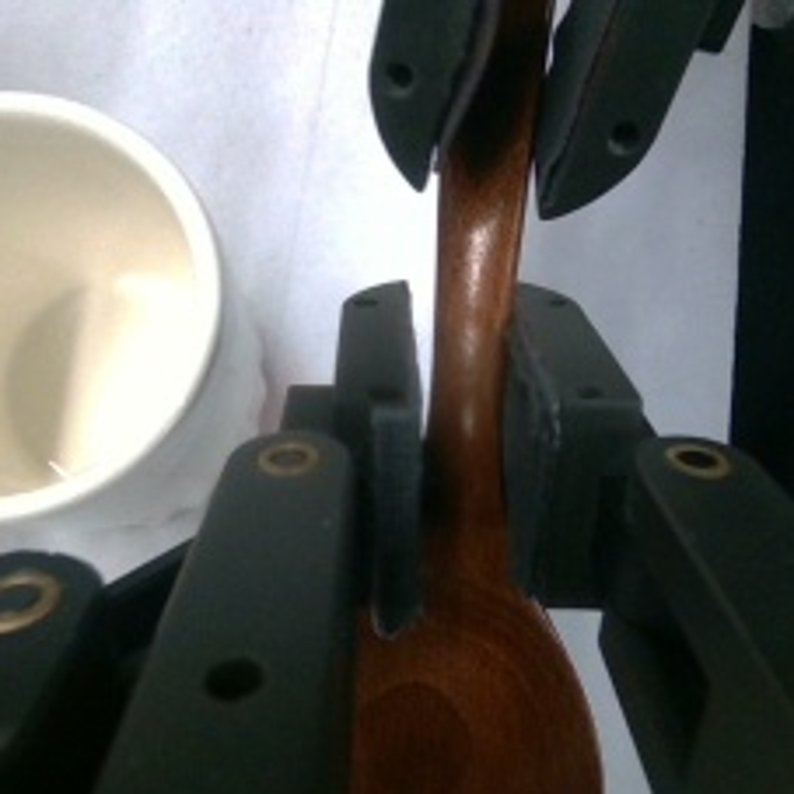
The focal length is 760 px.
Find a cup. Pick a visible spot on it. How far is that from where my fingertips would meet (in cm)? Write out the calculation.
Where the fingertips would meet: at (432, 387), depth ~ 10.8 cm
Cup: at (8, 344), depth ~ 15.8 cm
Ahead = object depth - fingertip depth = 15.8 - 10.8 = 5.0 cm
Right of the fingertips ~ -8.6 cm
Down from the fingertips ~ -1.1 cm
Straight-line distance = sqrt(ahead**2 + right**2 + down**2) = sqrt(5.0**2 + (-8.6)**2 + (-1.1)**2) = 10.0 cm
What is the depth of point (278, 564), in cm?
6.5
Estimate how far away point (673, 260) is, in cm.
18.6
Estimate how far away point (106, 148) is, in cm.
11.3
